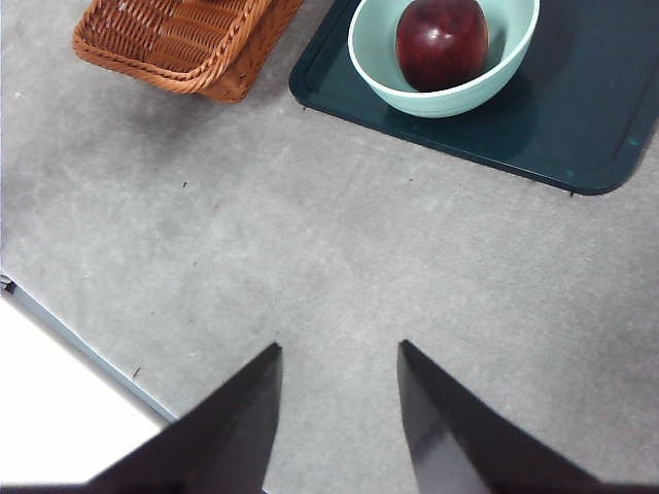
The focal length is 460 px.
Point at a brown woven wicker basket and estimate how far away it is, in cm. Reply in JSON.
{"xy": [163, 45], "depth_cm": 46.2}
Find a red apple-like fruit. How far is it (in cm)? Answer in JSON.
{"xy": [440, 33], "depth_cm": 28.9}
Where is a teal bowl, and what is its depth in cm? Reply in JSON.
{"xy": [511, 20], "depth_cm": 30.8}
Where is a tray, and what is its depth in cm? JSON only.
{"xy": [570, 124], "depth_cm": 30.2}
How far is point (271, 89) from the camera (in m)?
0.406
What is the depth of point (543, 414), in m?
0.255
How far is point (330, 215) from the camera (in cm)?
34.2
